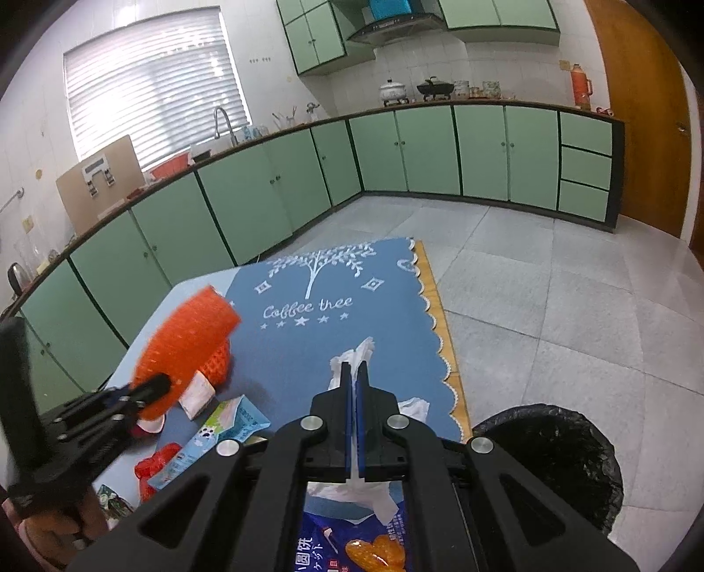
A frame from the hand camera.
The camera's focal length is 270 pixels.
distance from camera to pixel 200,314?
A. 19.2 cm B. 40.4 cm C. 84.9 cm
A
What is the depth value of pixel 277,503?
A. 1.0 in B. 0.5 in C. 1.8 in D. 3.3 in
C
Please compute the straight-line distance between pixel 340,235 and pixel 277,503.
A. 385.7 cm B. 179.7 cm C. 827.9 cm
B
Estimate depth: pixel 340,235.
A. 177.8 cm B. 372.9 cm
A
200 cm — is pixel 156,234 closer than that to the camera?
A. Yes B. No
A
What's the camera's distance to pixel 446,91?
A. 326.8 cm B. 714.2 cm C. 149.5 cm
C
